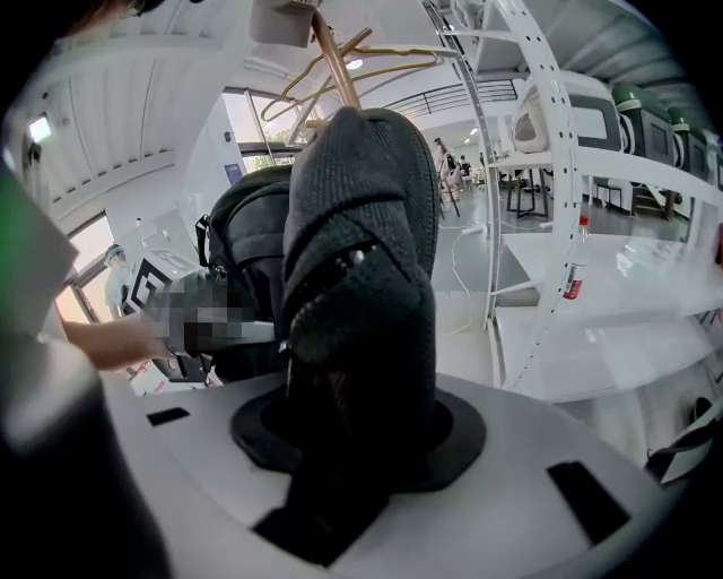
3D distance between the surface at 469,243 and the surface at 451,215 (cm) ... 139
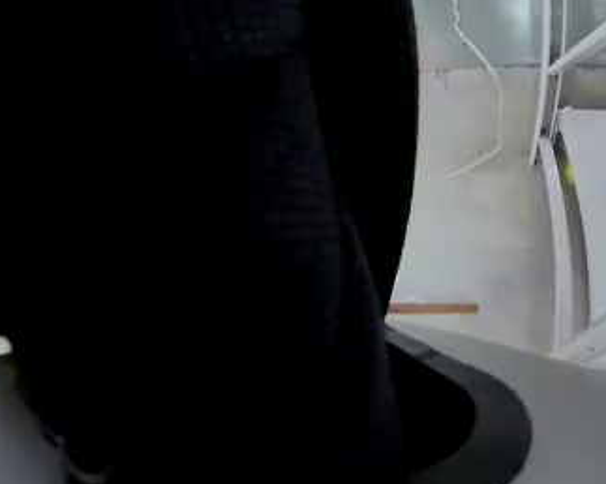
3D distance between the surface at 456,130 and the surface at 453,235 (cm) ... 32
